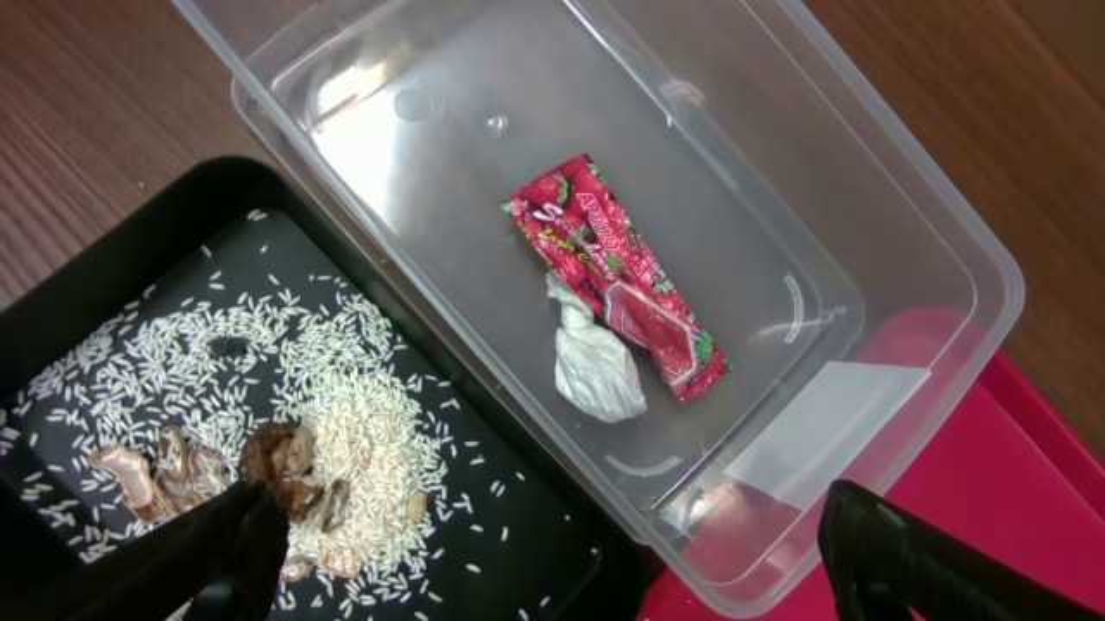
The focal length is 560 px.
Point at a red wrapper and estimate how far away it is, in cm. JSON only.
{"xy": [613, 275], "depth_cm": 27.7}
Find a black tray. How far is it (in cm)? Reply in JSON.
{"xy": [518, 516], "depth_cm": 27.5}
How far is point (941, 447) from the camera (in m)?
0.32
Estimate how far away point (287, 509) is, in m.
0.25
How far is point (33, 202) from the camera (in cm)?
25.8
